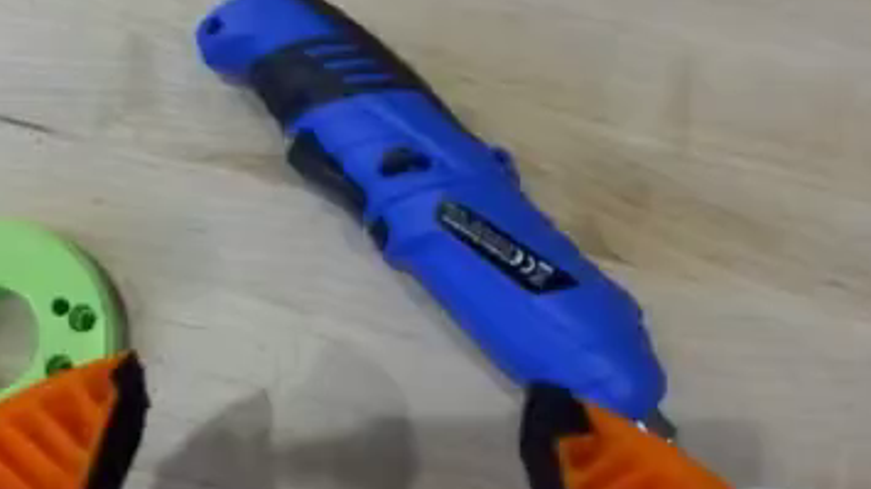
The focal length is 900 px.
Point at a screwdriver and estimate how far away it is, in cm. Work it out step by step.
Pixel: (428, 175)
Endpoints: (390, 262), (502, 149)
Size in the image = sqrt((502 - 390)^2 + (262 - 149)^2) = 159 px
True size ≈ 5.5 cm
Depth = focal length * true size / size in the image = 900 * 5.5 / 159 = 31.1 cm
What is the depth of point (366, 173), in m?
0.302
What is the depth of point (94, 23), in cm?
34.8
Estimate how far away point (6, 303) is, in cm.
32.6
